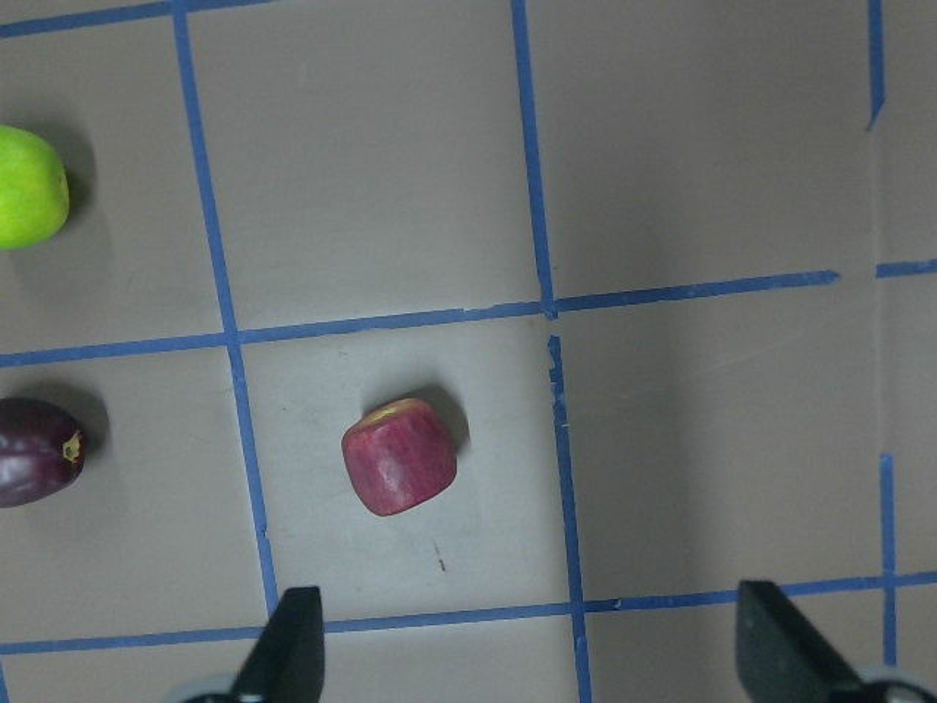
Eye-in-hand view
If the dark maroon apple @ column 398, row 450 were spun around to face directly toward the lime green apple @ column 34, row 186, which side of the picture would it be facing, right or left?

left

Scanning this photo from top to bottom, which do you reach first, the dark maroon apple @ column 398, row 450 or the lime green apple @ column 34, row 186?

the lime green apple

Sweeping across the picture rightward, which of the lime green apple @ column 34, row 186 or the dark maroon apple @ column 398, row 450 gets touched first?

the lime green apple

Using the usual image convention with the origin at the top-left corner, which has a smaller row index: the lime green apple @ column 34, row 186 or the dark maroon apple @ column 398, row 450?

the lime green apple

